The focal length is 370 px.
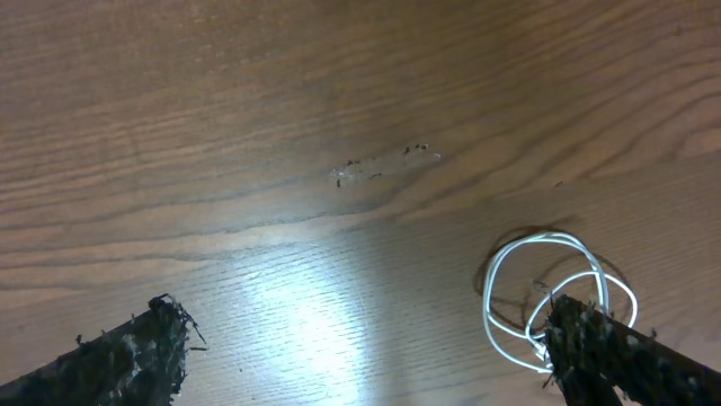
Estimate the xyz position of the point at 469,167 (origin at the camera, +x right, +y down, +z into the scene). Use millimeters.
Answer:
(83, -25, 271)

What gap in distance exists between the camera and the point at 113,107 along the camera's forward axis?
9.56 inches

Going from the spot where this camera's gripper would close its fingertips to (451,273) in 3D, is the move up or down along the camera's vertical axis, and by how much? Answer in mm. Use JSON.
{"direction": "down", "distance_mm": 23}

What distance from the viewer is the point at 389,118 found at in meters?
0.258

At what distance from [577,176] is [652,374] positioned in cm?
25.1

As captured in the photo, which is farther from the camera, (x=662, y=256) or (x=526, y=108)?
(x=662, y=256)

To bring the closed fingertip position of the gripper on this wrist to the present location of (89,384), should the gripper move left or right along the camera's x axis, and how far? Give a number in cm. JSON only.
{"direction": "left", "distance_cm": 4.7}

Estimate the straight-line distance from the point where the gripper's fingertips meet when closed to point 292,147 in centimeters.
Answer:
18.5

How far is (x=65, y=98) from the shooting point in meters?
0.239

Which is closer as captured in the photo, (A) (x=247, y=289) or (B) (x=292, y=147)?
(B) (x=292, y=147)

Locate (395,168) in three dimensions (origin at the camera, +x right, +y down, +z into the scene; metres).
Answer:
(0.028, -0.024, 0.268)

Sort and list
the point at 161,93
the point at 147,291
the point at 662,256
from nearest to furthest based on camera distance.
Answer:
the point at 161,93
the point at 147,291
the point at 662,256

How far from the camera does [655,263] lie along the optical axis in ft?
1.000

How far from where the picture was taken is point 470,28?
245 mm

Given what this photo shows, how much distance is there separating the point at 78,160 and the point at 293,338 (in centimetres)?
20.5

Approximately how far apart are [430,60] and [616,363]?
0.220 meters

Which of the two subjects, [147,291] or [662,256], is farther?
[662,256]

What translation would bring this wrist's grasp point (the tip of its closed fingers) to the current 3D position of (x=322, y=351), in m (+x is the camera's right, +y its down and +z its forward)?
(-0.029, 0.091, 0.211)

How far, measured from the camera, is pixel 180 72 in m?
0.240

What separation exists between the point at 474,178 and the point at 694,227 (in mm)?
195

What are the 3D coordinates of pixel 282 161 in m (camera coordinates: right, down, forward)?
(-0.053, -0.028, 0.261)

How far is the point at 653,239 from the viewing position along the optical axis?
299 mm

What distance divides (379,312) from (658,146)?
25.2cm

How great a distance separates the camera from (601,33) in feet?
0.825

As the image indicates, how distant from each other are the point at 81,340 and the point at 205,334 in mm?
97

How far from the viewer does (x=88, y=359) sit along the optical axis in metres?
0.064

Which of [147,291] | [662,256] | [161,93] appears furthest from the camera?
[662,256]
